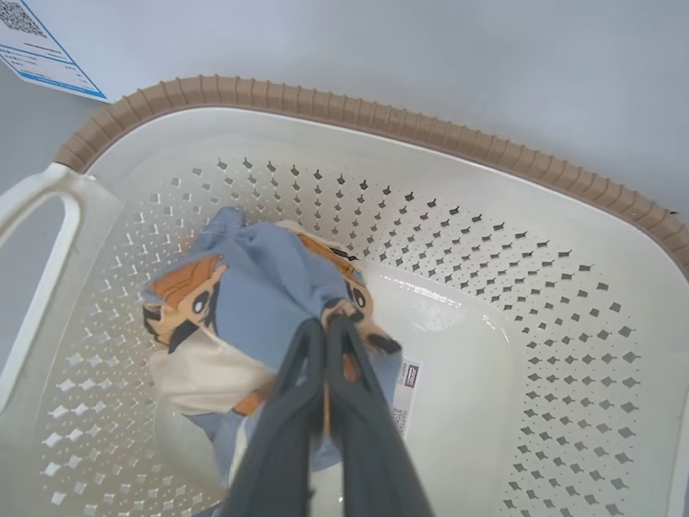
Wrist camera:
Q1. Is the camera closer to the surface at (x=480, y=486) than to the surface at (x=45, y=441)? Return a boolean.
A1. False

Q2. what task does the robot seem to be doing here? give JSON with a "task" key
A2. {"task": "picking up or placing a cloth item in a laundry basket"}

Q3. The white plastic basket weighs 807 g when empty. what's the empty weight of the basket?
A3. The basket weighs 807 g when empty.

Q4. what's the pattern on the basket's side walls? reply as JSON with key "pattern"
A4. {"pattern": "rows of small diamond-shaped holes"}

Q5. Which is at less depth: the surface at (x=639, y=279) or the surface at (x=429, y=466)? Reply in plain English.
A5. The surface at (x=639, y=279) is nearer.

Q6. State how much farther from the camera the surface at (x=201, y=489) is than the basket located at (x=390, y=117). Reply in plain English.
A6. The surface at (x=201, y=489) is farther by 0.064 meters.

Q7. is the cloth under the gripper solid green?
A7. No, it's blue, cream and orange.

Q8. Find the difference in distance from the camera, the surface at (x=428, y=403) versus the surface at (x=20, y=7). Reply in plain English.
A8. The gap is 0.089 meters.

